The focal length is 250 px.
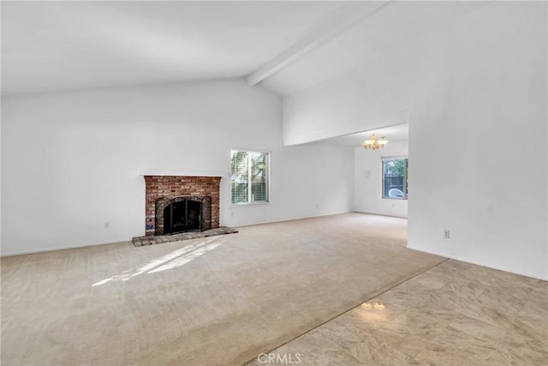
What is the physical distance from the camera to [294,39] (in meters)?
4.45

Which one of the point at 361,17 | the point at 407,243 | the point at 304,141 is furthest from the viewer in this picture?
the point at 304,141

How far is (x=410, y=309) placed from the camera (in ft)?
7.82

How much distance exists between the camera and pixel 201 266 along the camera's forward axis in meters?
3.62

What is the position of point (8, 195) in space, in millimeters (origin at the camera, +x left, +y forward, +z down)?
(4292, 4059, 208)

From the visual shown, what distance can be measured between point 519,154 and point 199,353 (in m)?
4.36

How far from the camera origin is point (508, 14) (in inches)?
133

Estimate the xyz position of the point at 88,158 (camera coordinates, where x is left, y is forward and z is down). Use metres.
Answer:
(3.48, 4.71, -0.47)

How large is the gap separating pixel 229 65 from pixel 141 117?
2.13 metres

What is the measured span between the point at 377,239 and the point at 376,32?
390 centimetres

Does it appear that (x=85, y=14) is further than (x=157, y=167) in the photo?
No

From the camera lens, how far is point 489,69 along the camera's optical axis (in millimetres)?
3555

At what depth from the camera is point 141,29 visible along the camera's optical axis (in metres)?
2.95

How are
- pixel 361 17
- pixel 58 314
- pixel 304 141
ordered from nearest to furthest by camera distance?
pixel 58 314 < pixel 361 17 < pixel 304 141

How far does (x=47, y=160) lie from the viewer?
434 cm

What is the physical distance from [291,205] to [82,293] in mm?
5671

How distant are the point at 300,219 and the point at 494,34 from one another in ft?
19.2

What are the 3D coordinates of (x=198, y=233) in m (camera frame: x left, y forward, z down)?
(1.68, 5.55, 1.12)

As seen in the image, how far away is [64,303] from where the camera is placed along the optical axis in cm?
253

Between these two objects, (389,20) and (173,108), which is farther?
(173,108)

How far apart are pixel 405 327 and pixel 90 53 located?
4.50 m

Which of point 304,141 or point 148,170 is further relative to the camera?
point 304,141

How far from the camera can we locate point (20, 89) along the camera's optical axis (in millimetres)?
3779
